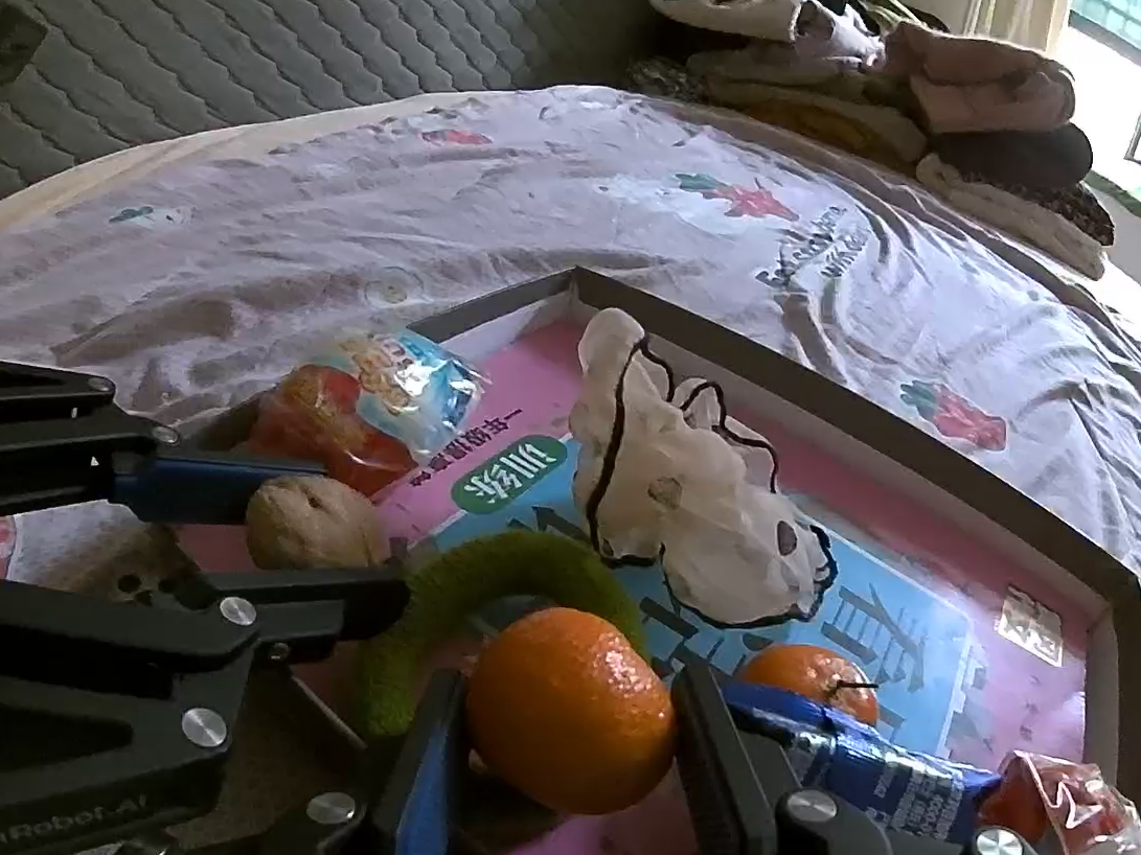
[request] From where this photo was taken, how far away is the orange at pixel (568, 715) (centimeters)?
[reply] 10.2
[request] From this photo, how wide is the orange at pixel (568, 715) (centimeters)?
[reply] 3.9
